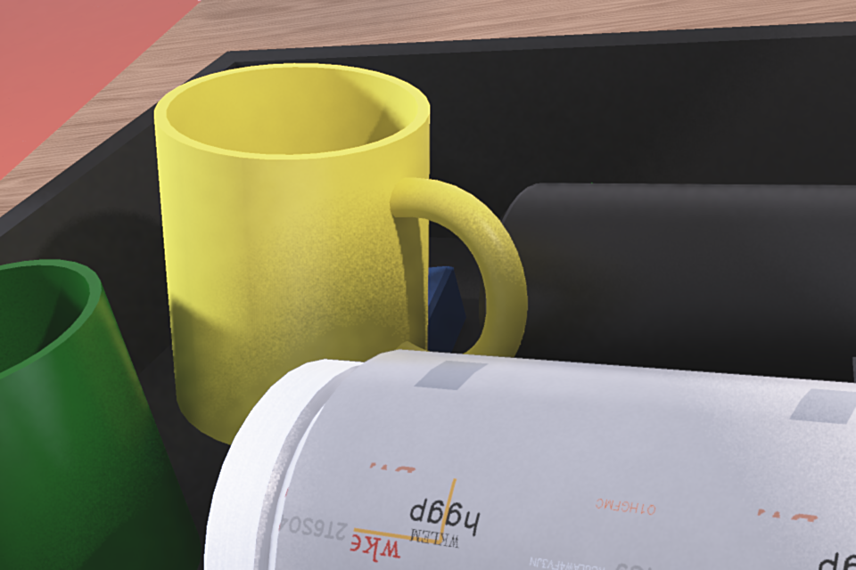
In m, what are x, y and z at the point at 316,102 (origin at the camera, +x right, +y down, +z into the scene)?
(-0.031, -0.051, 0.420)

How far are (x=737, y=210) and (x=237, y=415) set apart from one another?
0.451 ft

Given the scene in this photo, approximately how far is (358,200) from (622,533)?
0.148 meters

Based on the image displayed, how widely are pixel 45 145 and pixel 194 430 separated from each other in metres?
0.325

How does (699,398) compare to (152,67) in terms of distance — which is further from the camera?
(152,67)

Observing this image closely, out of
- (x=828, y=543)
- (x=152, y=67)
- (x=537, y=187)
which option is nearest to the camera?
(x=828, y=543)

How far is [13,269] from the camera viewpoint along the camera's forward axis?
40.6cm

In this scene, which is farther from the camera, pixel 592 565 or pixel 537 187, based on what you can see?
pixel 537 187

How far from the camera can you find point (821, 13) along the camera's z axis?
66.3 centimetres

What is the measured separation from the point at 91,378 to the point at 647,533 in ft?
0.576

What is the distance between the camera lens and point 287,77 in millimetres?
417

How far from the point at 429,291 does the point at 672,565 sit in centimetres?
24.3

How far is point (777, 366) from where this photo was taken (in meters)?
0.361

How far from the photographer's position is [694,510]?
23.6 centimetres

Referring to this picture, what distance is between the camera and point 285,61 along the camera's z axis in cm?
54.2

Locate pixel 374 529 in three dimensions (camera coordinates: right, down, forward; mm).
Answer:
(-9, 42, 262)

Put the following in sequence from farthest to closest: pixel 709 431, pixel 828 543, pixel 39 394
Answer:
pixel 39 394 > pixel 709 431 > pixel 828 543

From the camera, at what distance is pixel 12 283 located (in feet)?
1.340

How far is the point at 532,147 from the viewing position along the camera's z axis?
0.512 metres

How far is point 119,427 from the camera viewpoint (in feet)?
1.241

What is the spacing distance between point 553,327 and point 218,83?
11.2cm

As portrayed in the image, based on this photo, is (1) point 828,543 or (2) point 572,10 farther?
(2) point 572,10

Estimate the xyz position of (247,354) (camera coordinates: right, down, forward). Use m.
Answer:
(-0.046, 0.017, 0.382)
